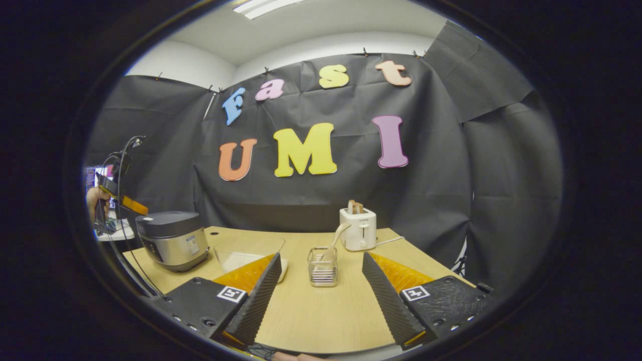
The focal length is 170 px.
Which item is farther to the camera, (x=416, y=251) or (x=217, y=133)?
(x=217, y=133)

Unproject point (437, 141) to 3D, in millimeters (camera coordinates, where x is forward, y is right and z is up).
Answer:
(649, 612, 319)

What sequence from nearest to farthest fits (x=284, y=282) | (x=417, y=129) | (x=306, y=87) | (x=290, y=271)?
(x=284, y=282) → (x=290, y=271) → (x=417, y=129) → (x=306, y=87)

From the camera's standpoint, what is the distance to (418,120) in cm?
67.7

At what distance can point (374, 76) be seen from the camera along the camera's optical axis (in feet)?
2.371

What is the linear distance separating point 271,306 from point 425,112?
111.3cm

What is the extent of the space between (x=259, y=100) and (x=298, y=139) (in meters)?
0.554

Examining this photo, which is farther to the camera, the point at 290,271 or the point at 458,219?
the point at 458,219

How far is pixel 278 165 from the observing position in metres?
0.905

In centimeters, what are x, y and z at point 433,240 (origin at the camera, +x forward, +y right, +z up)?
(66.5, 58.7, -25.7)

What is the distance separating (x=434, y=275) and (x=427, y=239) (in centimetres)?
42.7

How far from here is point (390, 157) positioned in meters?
0.729

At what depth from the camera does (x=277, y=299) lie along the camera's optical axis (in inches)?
11.67

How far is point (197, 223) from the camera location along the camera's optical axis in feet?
1.363

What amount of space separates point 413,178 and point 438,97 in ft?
1.979

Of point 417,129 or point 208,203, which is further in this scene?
point 208,203

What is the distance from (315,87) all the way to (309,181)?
2.317 feet

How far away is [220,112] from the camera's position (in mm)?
1048

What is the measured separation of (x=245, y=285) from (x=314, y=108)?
1017 mm

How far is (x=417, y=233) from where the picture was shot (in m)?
0.726

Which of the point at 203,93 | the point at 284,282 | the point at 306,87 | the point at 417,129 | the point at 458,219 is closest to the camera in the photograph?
the point at 284,282

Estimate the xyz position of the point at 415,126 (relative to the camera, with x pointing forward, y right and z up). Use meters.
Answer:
(0.688, 0.508, 0.413)

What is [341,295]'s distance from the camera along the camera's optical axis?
31.5 centimetres
